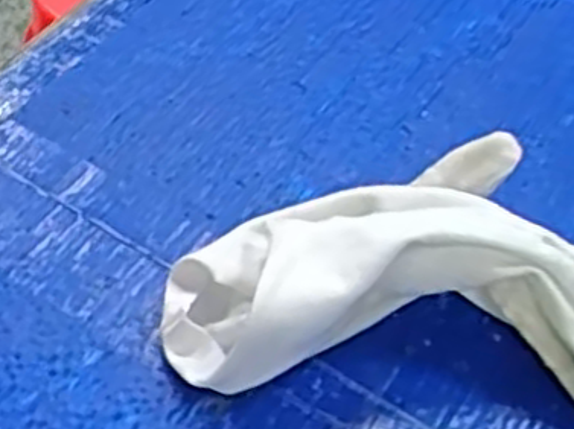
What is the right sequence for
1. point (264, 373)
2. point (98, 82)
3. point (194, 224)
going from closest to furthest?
point (264, 373) < point (194, 224) < point (98, 82)

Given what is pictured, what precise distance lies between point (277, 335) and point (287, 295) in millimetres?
11

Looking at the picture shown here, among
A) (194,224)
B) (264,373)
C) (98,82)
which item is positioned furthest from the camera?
(98,82)

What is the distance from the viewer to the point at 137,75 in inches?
15.80

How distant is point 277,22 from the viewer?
1.388 feet

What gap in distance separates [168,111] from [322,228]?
11.1 cm

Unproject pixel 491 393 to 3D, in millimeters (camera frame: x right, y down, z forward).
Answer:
(60, 53, 311)

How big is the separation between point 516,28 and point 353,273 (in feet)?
0.59

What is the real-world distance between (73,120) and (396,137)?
0.397 ft

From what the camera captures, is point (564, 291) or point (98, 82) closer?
point (564, 291)

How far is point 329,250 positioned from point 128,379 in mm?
74

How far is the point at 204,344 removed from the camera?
1.013ft

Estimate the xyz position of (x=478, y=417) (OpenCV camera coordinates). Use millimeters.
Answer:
(56, 59, 307)

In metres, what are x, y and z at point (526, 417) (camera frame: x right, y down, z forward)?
(0.069, 0.059, 0.306)

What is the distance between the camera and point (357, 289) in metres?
0.29

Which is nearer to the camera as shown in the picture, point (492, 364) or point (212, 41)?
point (492, 364)

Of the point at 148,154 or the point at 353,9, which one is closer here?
the point at 148,154

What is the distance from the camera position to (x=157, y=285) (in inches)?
13.12

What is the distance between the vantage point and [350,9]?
0.43 meters

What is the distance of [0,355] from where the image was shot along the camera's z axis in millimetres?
314

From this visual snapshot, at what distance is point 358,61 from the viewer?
40.8cm

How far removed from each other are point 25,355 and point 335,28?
189 mm

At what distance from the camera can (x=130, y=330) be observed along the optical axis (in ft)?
1.06
